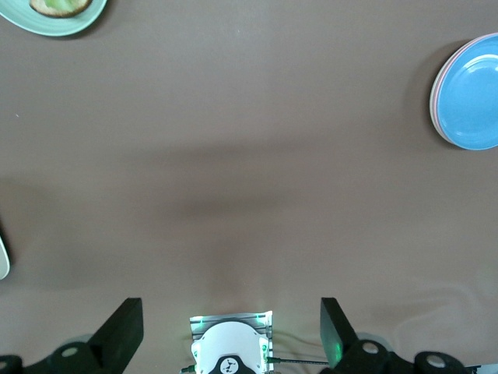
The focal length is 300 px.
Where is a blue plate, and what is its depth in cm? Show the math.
Position in the image: (476, 93)
Endpoints: (463, 46), (463, 148)
Size in the image = 148 - 46 = 102 px
Real size ≈ 18.6 cm
Distance from the camera = focal length × real size / size in the image = 300 × 18.6 / 102 = 54.7 cm
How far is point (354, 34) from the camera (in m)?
0.515
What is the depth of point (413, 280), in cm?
71.9
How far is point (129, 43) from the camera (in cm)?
49.1
